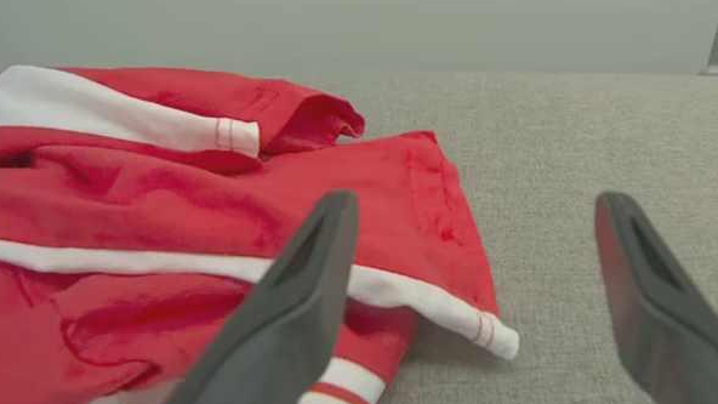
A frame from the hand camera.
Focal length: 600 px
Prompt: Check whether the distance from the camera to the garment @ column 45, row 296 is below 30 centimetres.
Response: Yep.

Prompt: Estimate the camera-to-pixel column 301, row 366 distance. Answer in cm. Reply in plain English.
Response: Seen from the camera, pixel column 301, row 366 lies at a depth of 8.4 centimetres.

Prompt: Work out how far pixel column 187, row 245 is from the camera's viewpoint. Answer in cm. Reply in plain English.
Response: The depth of pixel column 187, row 245 is 20.6 centimetres.

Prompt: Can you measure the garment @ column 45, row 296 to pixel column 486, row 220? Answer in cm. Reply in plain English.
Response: The distance from the garment @ column 45, row 296 to pixel column 486, row 220 is 18.3 centimetres.

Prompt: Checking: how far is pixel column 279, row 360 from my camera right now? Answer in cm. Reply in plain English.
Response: The distance from the camera to pixel column 279, row 360 is 7.8 centimetres.

